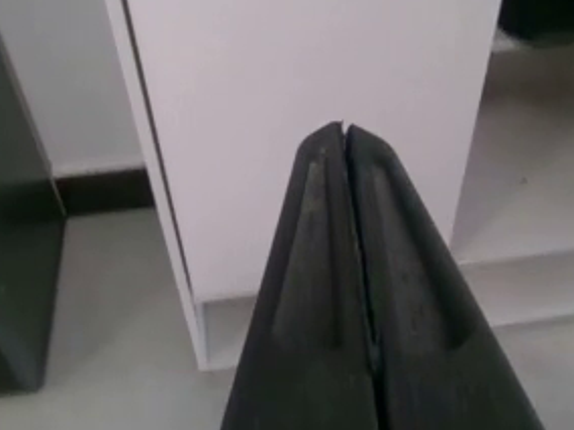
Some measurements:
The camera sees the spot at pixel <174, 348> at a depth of 0.80 meters.
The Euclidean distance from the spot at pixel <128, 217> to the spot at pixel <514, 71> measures 0.57 meters.
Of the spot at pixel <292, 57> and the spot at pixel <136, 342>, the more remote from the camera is the spot at pixel <136, 342>.
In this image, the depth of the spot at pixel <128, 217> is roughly 0.94 meters.
